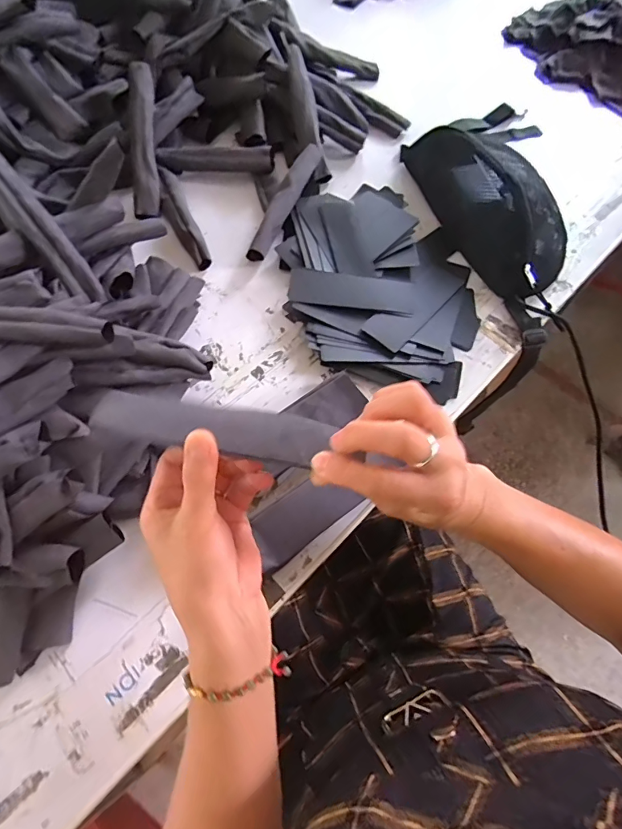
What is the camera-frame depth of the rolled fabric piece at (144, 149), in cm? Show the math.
Opposite edges: (138, 61), (148, 217)
Actual size across the line of sight: about 20.7 cm
Size in the image = sqrt((148 - 138)^2 + (217 - 61)^2) = 156 px
Focal length: about 440 px
Depth = focal length * actual size / size in the image = 440 * 20.7 / 156 = 58.4 cm
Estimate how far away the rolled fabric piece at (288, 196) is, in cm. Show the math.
Opposite edges: (315, 145), (250, 260)
Actual size across the line of sight: about 17.2 cm
Size in the image = sqrt((315 - 250)^2 + (260 - 145)^2) = 132 px
Depth = focal length * actual size / size in the image = 440 * 17.2 / 132 = 57.3 cm
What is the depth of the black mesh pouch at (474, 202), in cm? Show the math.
Opposite edges: (443, 126), (542, 292)
Actual size across the line of sight: about 24.7 cm
Size in the image = sqrt((542 - 443)^2 + (292 - 126)^2) = 193 px
Depth = focal length * actual size / size in the image = 440 * 24.7 / 193 = 56.3 cm
